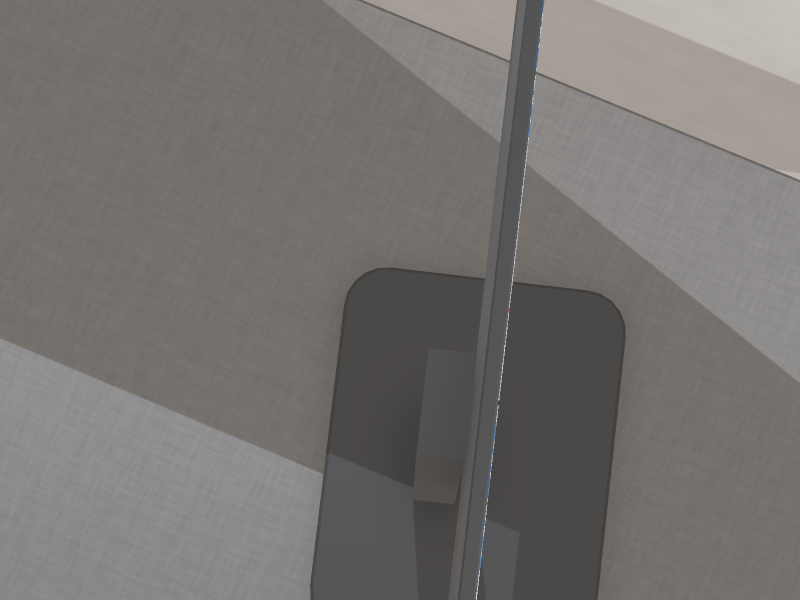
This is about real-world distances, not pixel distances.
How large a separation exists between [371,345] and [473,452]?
1.492 ft

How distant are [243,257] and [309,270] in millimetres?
41

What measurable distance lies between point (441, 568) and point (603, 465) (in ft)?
0.375

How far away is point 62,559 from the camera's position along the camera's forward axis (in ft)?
6.193

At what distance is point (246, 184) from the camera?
6.304ft

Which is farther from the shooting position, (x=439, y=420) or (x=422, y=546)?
(x=422, y=546)

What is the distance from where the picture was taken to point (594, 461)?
1887 millimetres

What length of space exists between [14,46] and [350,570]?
1.247 feet

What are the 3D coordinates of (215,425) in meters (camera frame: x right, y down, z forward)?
(-0.111, 0.075, 1.900)

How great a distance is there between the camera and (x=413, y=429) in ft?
6.200

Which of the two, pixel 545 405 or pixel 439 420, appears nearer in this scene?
pixel 439 420

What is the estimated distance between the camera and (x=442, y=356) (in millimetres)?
1624

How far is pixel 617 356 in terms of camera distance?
1896 mm

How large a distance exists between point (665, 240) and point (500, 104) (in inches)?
5.12

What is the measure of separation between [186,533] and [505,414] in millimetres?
203

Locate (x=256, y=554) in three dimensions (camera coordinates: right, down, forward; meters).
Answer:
(-0.085, 0.152, 1.888)

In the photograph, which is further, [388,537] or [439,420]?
[388,537]

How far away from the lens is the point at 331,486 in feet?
6.183

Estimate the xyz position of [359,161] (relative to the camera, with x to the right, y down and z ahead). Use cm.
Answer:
(-2.5, -8.4, 192.4)

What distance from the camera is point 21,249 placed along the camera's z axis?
191.5 centimetres

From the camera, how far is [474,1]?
239.2 cm
